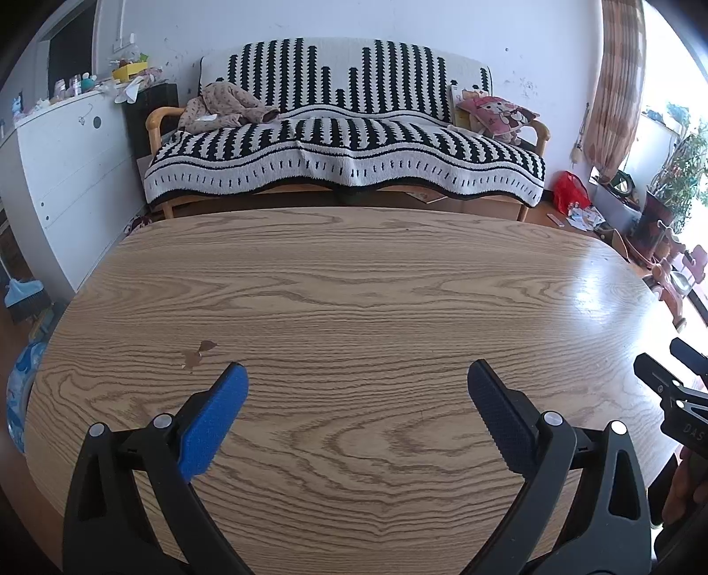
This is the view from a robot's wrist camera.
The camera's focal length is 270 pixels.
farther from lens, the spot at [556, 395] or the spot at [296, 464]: the spot at [556, 395]
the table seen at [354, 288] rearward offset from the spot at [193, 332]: 63 millimeters
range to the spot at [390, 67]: 1038 millimeters
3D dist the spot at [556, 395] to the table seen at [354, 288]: 260 millimeters
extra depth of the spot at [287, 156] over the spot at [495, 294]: 478 millimeters
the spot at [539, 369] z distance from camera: 235 millimeters
